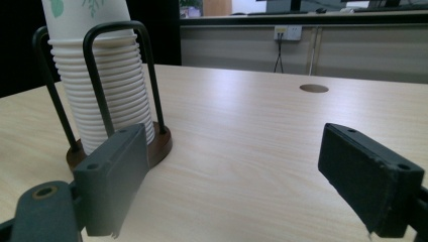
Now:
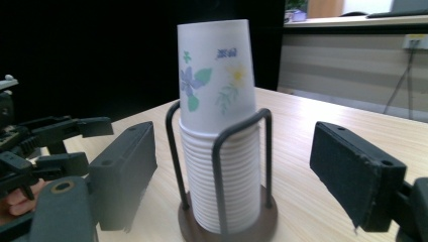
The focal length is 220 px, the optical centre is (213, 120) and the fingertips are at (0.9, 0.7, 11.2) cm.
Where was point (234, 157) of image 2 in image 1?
[113, 67]
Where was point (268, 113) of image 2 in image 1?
[142, 28]
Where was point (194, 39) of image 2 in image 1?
out of view
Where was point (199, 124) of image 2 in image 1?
[67, 30]
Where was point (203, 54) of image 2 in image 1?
out of view
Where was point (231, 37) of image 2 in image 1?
out of view
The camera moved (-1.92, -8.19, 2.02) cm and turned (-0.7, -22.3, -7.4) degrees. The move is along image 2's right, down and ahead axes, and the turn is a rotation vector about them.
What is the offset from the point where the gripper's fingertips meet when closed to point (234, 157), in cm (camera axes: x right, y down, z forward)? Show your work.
In image 1: (113, 67)
Lens distortion: small
Without the rotation = (113, 67) rotated by (0.7, 22.3, 7.4) degrees = (211, 63)
Shift in y = 63 - 157 = -94 px
Pixels from centre = 63 - 120 = -57 px
Depth = (focal length * move down - pixels from centre * move ahead) / shift = (220 * (-8.19) - (-57) * 2.02) / (-94) = (-1801.8 - (-115.14)) / (-94) = -1686.66 / (-94) = 17.9 cm
Right of the camera = (x - centre x) * depth / focal length = (234 - 213) * 17.9 / 220 = 1.7 cm
Down from the camera = (y - centre y) * depth / focal length = (157 - 120) * 17.9 / 220 = 3.0 cm
From the fingertips = (right, down, depth) - fingertips = (1.7, 3.0, 17.9) - (0.9, 0.7, 11.2) = (0.8, 2.3, 6.7) cm
Would the fingertips close on that exact spot? no
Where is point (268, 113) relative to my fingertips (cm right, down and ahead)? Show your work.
In image 1: (142, 28)
Lens distortion: small
Without the rotation = (142, 28) rotated by (0.7, 22.3, 7.4) degrees = (242, 26)
Shift in y = 26 - 113 = -87 px
Pixels from centre = 26 - 120 = -94 px
Depth = (focal length * move down - pixels from centre * move ahead) / shift = (220 * (-8.19) - (-94) * 2.02) / (-87) = (-1801.8 - (-189.88)) / (-87) = -1611.92 / (-87) = 18.5 cm
Right of the camera = (x - centre x) * depth / focal length = (268 - 213) * 18.5 / 220 = 4.6 cm
Down from the camera = (y - centre y) * depth / focal length = (113 - 120) * 18.5 / 220 = -0.6 cm
From the fingertips = (right, down, depth) - fingertips = (4.6, -0.6, 18.5) - (0.9, 0.7, 11.2) = (3.7, -1.3, 7.3) cm
Would the fingertips close on that exact spot? no
